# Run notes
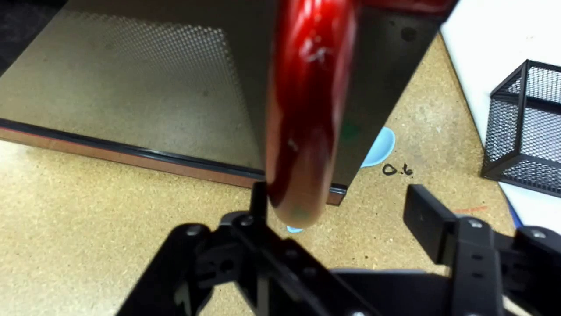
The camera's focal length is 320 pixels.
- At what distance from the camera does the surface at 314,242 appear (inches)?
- 11.7 inches
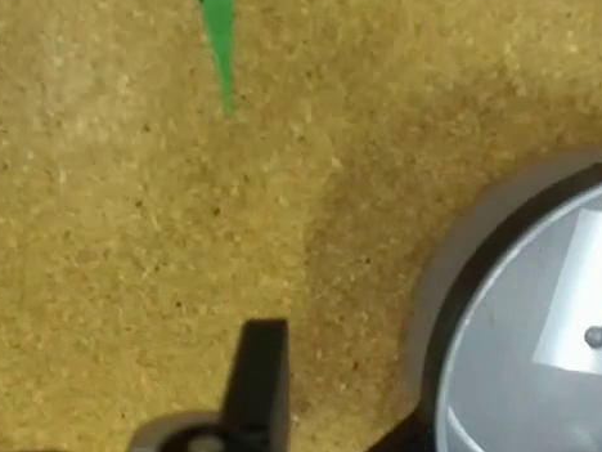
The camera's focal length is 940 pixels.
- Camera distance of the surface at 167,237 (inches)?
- 10.3 inches
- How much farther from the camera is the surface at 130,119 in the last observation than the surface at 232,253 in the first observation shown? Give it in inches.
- 5.5 inches
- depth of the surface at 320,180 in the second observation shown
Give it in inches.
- 10.2 inches
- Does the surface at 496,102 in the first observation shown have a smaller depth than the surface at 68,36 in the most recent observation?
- no
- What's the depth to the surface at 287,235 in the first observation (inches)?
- 11.8 inches
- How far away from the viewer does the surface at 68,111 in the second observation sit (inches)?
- 9.9 inches
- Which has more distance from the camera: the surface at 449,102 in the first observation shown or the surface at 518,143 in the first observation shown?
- the surface at 449,102 in the first observation shown
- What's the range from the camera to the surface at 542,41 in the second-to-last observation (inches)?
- 13.8 inches
